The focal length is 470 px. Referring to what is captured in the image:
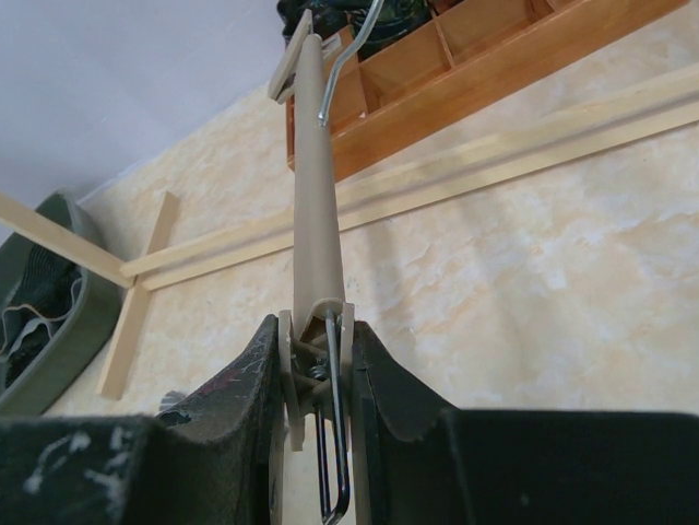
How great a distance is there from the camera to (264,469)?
0.291ft

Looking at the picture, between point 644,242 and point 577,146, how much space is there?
85 millimetres

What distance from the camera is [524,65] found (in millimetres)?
393

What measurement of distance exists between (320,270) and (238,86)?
23.87 inches

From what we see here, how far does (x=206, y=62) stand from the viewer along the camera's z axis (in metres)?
0.649

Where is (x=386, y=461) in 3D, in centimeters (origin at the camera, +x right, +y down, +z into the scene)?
(0.6, 3.1, 7.4)

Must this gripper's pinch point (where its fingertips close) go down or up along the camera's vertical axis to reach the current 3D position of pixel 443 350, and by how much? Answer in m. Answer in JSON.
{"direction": "down", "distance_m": 0.040}

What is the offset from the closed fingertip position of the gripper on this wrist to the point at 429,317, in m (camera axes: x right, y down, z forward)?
(0.066, 0.019, 0.199)

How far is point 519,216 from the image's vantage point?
13.81 inches

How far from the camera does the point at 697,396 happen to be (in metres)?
0.244

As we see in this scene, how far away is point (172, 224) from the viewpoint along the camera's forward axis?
1.990 ft

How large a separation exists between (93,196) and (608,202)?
2.588ft

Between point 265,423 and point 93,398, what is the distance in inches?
20.42

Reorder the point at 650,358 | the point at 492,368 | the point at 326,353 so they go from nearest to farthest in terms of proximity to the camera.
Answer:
the point at 326,353, the point at 650,358, the point at 492,368

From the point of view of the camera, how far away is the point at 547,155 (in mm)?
347

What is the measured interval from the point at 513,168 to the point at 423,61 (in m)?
0.178

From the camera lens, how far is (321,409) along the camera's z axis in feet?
0.446

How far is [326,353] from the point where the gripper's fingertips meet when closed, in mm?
8

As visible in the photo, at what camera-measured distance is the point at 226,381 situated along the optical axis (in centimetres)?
9.4

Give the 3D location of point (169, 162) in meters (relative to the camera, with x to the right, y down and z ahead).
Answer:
(-0.272, -0.151, 0.707)

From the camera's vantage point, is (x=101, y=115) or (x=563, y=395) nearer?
(x=563, y=395)

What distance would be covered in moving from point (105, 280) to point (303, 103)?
1.468ft

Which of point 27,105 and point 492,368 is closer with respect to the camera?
point 492,368

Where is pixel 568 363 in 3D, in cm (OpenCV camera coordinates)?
(13.1, 6.1, 28.4)

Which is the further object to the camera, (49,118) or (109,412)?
(49,118)

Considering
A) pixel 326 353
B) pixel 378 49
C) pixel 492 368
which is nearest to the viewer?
pixel 326 353

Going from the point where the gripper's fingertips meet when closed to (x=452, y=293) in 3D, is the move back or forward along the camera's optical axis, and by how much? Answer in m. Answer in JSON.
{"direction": "forward", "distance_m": 0.199}
